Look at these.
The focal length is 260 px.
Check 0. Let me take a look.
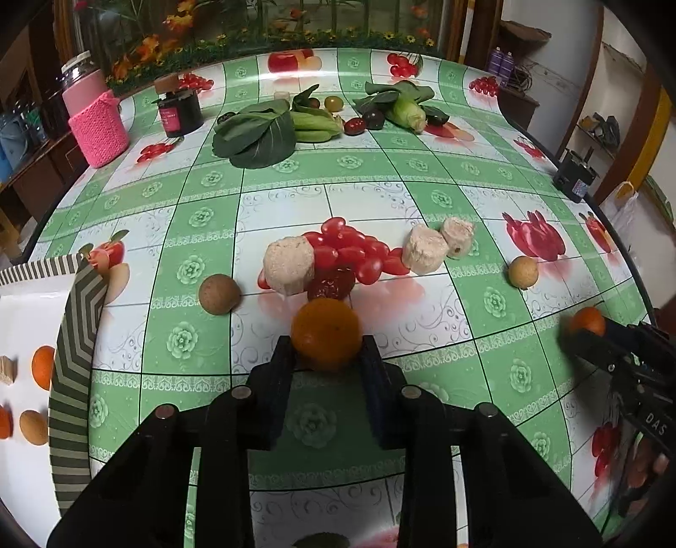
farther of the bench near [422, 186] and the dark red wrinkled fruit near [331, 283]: the bench
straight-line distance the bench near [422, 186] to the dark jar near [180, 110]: 30.3 centimetres
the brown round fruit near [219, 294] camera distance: 12.6 centimetres
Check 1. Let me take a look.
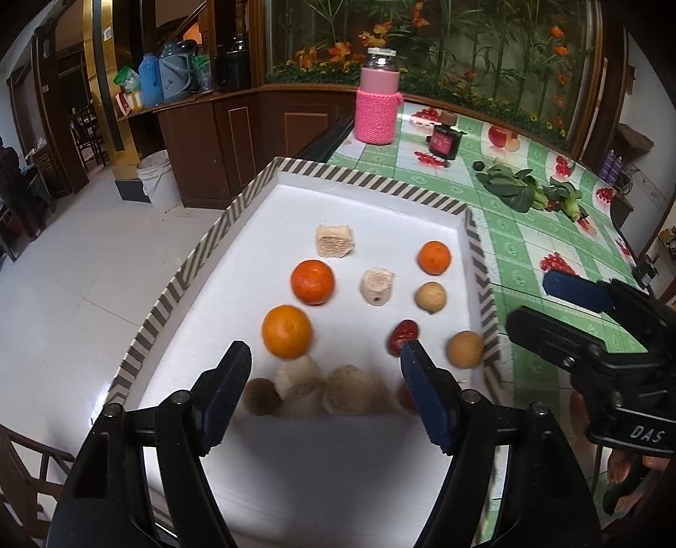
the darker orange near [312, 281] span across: 3.2 centimetres
